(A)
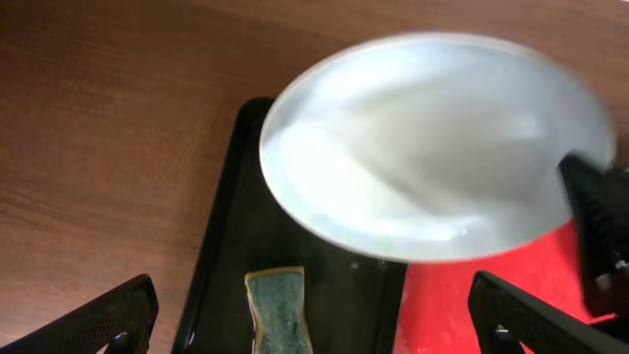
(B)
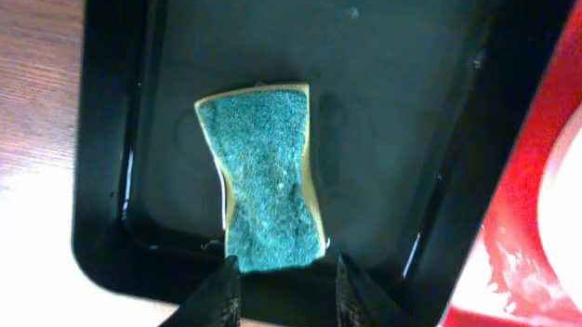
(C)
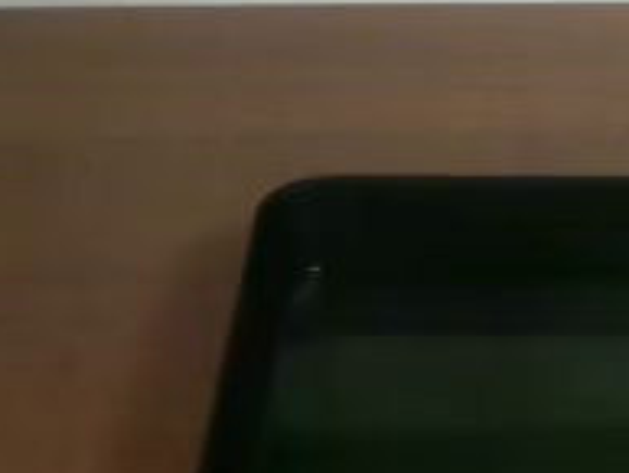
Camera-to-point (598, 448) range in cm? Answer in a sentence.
The depth is 32.2 cm.
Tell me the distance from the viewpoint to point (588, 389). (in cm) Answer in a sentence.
I'd say 34.2 cm.
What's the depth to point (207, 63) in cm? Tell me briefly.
55.9 cm.
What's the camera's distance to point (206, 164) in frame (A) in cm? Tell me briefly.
Somewhere near 33.5 cm.
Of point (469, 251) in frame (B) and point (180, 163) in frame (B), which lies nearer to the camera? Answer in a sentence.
It's point (469, 251) in frame (B).
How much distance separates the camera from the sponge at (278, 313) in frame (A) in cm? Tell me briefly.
Depth: 28.9 cm.
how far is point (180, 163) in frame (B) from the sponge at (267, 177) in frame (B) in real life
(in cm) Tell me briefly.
Looks like 5.9 cm.
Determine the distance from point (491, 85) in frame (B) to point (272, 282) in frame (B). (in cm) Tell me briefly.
Best guess: 15.7 cm.
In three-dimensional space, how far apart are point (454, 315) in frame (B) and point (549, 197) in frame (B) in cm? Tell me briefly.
Looks like 9.3 cm.
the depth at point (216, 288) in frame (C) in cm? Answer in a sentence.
The depth is 40.3 cm.
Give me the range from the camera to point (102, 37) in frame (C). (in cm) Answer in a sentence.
It's roughly 59.1 cm from the lens.
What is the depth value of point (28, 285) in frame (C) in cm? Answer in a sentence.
The camera is 41.2 cm from point (28, 285) in frame (C).
